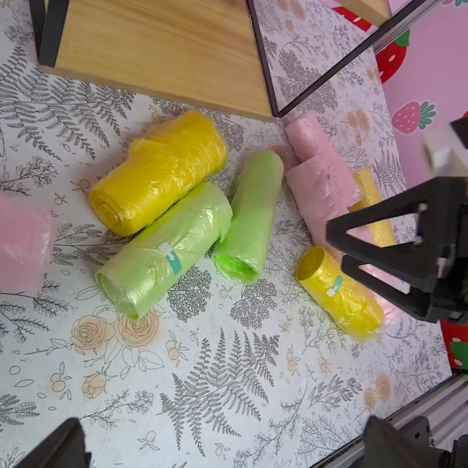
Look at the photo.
- Which way would you flick the plain green roll at x=249, y=216, right or left from the camera's view, to widen its gap to the labelled yellow roll at x=339, y=292? Answer in JSON.
- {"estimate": "left"}
- I want to add a text label beside the labelled yellow roll at x=339, y=292 on its side facing the gripper. Should it go to the right or left of the labelled yellow roll at x=339, y=292? Answer in JSON.
- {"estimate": "left"}
- Assuming the lens faces south, is the plain green roll at x=249, y=216 east or west of the labelled green roll at x=167, y=248? Answer in JSON.
- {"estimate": "west"}
